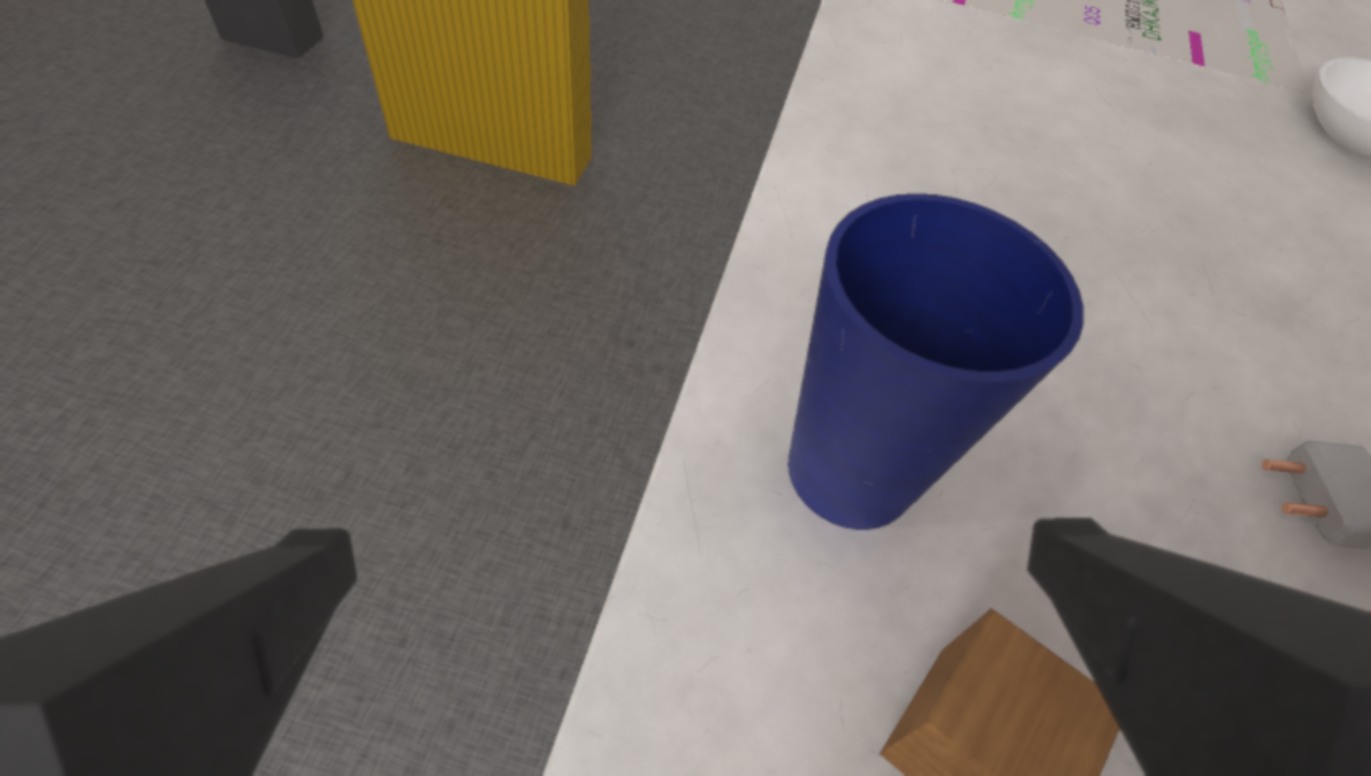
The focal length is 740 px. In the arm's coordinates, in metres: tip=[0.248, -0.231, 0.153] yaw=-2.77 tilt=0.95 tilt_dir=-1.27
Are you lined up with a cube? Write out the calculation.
Cube: at (1003, 712)
Spot straight below the gripper: (648, 743)
Error right in the picture ≈ 0.092 m
Error up in the picture ≈ 0.001 m
Picture right, in the arm's axes = (cos(yaw), sin(yaw)) = (cos(-2.77), sin(-2.77)) = (-0.932, -0.363)
Picture up, in the arm's axes = (-sin(yaw), cos(yaw)) = (0.363, -0.932)
Move = error right × picture right + error up × picture up = 0.092 × (-0.932, -0.363) + 0.001 × (0.363, -0.932) = (-0.085, -0.034) m
Goal = tip + move = (0.248, -0.231) + (-0.085, -0.034) = (0.163, -0.265) m
Distance to move = √((-0.085)² + (-0.034)²) = 0.092 m
Lined up (within 0.02 m)? 0.092 ≥ 0.02, so no
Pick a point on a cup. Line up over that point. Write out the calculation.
Cup: at (938, 311)
Spot straight below the gripper: (648, 743)
Error right in the picture ≈ 0.090 m
Error up in the picture ≈ 0.119 m
Picture right, in the arm's axes = (cos(yaw), sin(yaw)) = (cos(-2.77), sin(-2.77)) = (-0.932, -0.363)
Picture up, in the arm's axes = (-sin(yaw), cos(yaw)) = (0.363, -0.932)
Move = error right × picture right + error up × picture up = 0.090 × (-0.932, -0.363) + 0.119 × (0.363, -0.932) = (-0.041, -0.144) m
Goal = tip + move = (0.248, -0.231) + (-0.041, -0.144) = (0.207, -0.375) m
Distance to move = √((-0.041)² + (-0.144)²) = 0.150 m
Already lined up (within 0.02 m)? 0.150 ≥ 0.02, so no
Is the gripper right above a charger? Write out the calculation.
Charger: at (1331, 489)
Spot straight below the gripper: (648, 743)
Error right in the picture ≈ 0.255 m
Error up in the picture ≈ 0.088 m
Picture right, in the arm's axes = (cos(yaw), sin(yaw)) = (cos(-2.77), sin(-2.77)) = (-0.932, -0.363)
Picture up, in the arm's axes = (-sin(yaw), cos(yaw)) = (0.363, -0.932)
Move = error right × picture right + error up × picture up = 0.255 × (-0.932, -0.363) + 0.088 × (0.363, -0.932) = (-0.206, -0.175) m
Goal = tip + move = (0.248, -0.231) + (-0.206, -0.175) = (0.042, -0.406) m
Distance to move = √((-0.206)² + (-0.175)²) = 0.270 m
Lined up (within 0.02 m)? 0.270 ≥ 0.02, so no
